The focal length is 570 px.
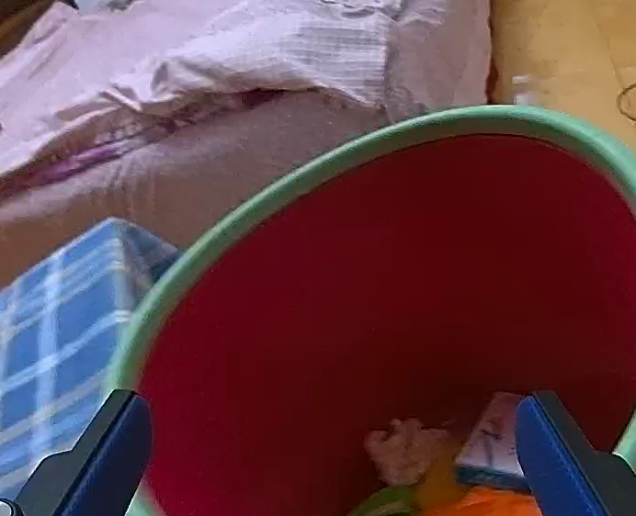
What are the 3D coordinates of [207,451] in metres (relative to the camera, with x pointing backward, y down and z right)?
(-0.273, 0.098, -0.056)

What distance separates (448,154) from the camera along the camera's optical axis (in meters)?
0.282

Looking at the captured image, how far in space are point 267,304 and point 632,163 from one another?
0.671 ft

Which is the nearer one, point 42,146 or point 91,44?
point 42,146

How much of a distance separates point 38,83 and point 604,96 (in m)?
1.865

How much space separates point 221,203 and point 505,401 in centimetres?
57.0

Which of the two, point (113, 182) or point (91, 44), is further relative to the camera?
point (91, 44)

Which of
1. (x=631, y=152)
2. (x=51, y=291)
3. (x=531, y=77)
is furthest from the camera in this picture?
(x=531, y=77)

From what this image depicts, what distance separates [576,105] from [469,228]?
1.188 metres

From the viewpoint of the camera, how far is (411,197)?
30.4 cm

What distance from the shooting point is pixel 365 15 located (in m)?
0.742

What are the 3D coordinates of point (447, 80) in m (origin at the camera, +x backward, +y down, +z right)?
(-0.890, -0.293, 0.212)

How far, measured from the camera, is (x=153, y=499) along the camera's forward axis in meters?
0.194

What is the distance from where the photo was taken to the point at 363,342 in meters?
0.357

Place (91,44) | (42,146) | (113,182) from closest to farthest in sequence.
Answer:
(113,182), (42,146), (91,44)

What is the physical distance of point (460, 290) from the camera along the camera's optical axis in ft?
1.085

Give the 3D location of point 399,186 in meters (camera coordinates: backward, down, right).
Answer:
(-0.303, -0.038, 0.044)

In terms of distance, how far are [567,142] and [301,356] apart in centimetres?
19.8

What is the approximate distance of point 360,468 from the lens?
391mm

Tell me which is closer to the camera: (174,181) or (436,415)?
(436,415)

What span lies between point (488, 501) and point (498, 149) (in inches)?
8.47

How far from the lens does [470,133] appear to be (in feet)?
0.882

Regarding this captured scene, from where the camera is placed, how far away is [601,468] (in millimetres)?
83
